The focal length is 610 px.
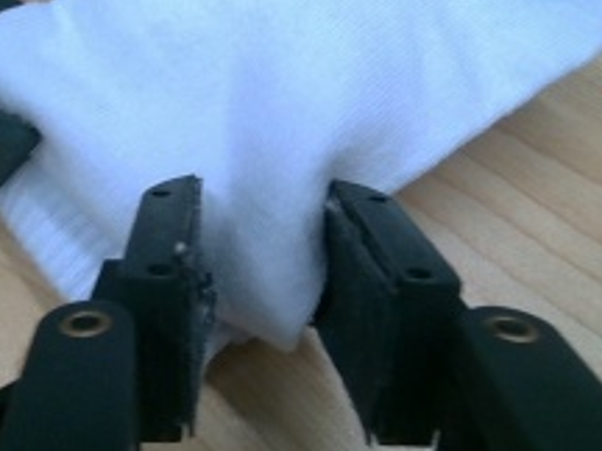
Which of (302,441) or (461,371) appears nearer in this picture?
(461,371)

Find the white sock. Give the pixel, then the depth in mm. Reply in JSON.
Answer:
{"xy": [321, 32], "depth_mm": 105}

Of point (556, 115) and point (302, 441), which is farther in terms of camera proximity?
point (556, 115)

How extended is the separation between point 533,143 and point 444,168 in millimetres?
23

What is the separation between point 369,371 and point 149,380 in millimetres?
28

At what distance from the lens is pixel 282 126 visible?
0.095 metres

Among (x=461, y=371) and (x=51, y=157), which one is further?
(x=51, y=157)

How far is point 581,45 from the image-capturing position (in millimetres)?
114

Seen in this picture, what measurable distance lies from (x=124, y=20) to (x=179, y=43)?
0.011 m

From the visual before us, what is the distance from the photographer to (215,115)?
0.317ft

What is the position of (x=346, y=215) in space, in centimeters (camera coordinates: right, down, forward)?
(0.6, -0.1, 9.0)

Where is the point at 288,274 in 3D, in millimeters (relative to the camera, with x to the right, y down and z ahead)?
(-2, 7, 93)

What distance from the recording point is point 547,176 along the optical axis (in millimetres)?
145

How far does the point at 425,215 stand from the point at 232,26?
0.062m

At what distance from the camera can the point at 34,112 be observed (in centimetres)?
9.5

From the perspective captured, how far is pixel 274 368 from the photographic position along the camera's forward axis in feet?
0.382

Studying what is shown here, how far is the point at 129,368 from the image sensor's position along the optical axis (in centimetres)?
6.0

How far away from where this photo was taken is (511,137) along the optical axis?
150 mm
